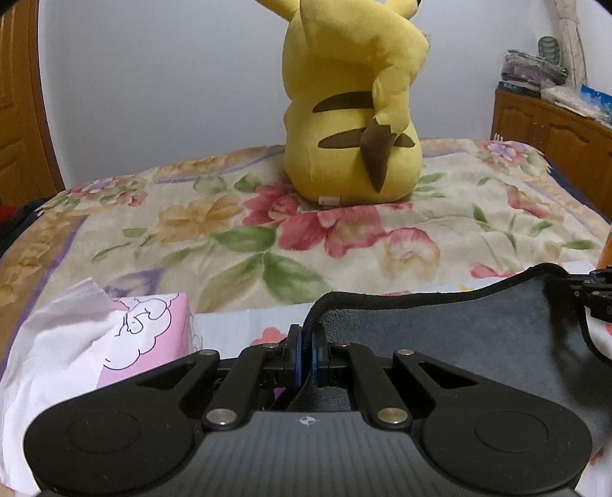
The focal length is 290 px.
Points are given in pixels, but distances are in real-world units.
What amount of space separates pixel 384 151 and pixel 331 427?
0.37 metres

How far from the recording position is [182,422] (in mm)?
52

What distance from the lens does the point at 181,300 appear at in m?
0.18

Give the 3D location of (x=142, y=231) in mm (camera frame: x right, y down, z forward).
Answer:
(-262, -31, 413)

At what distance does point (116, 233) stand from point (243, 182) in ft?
0.83

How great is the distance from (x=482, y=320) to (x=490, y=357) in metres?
0.04

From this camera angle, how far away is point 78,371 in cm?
11.2

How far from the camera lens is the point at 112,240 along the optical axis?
384mm

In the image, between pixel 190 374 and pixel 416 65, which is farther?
pixel 416 65

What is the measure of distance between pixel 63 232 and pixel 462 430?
22.72 inches

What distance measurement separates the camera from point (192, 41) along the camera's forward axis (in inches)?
39.63

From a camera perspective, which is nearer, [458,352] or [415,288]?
[458,352]

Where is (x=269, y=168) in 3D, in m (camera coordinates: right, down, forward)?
(-0.073, -0.162, 0.567)

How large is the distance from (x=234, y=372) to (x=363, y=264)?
0.881 feet

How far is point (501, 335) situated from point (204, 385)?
23.2cm

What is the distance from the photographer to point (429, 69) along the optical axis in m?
1.25

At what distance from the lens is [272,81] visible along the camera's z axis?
3.929 ft

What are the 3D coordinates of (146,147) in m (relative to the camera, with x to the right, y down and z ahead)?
(-0.808, -0.525, 1.250)

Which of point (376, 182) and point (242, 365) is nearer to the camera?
point (242, 365)

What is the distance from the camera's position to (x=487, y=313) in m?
0.21

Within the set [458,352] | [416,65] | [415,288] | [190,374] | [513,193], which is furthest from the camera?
[513,193]

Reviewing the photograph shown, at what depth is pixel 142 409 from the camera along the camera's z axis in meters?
0.05

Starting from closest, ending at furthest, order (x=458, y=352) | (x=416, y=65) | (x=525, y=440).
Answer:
(x=525, y=440)
(x=458, y=352)
(x=416, y=65)
